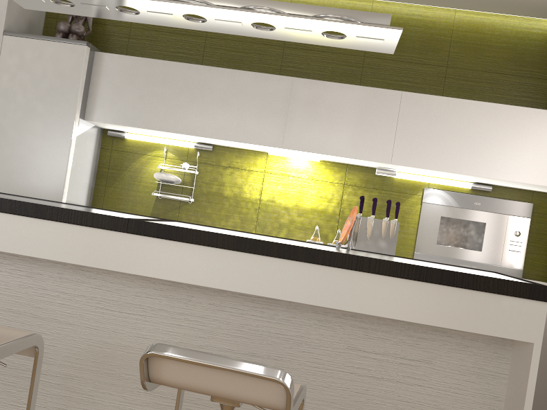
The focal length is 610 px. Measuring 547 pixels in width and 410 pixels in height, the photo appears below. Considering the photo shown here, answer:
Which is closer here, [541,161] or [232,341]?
[232,341]

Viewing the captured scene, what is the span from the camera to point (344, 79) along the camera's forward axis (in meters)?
3.97

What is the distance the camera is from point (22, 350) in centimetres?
183

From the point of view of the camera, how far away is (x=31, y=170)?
3.64 metres

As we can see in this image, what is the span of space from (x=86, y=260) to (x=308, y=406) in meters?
1.00

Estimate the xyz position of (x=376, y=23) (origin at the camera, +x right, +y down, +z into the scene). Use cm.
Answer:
(40, -71, 243)

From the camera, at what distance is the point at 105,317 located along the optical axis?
2.41m

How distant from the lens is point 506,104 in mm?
3557

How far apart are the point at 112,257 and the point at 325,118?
1.83 m

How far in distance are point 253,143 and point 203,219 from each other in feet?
2.22

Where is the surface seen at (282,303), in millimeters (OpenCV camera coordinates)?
(36, 378, 2351)

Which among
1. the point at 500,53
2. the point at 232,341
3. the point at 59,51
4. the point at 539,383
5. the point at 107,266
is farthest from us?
the point at 500,53

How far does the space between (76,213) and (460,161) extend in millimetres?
2263

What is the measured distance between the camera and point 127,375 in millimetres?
2391

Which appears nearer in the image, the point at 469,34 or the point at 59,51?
the point at 59,51

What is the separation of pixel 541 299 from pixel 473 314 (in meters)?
0.23

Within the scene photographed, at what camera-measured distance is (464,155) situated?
3565mm

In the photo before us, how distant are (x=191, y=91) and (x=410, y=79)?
1.39 metres

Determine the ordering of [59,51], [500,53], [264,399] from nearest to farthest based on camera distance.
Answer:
[264,399] → [59,51] → [500,53]

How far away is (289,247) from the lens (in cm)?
214

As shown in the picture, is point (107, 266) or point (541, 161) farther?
point (541, 161)

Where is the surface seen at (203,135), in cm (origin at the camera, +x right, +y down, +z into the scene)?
(-42, -42, 370)

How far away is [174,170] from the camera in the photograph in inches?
156
